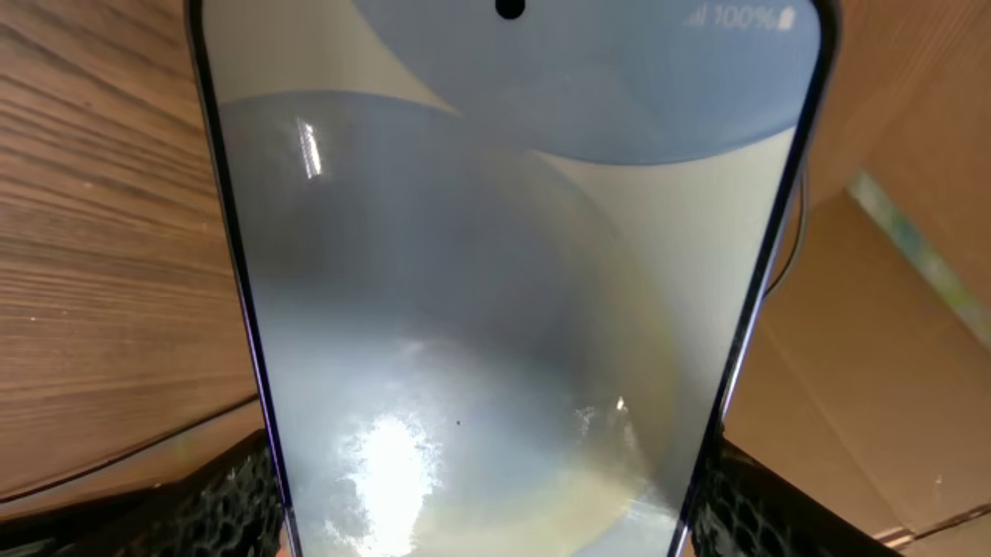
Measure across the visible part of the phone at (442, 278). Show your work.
Real size ≈ 7.6 cm
Edges: (237, 278), (765, 278)
Size in pixels = 765 − 237 = 528 px
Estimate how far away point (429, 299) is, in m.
0.075
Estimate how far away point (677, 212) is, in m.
0.068
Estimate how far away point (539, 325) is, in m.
0.076
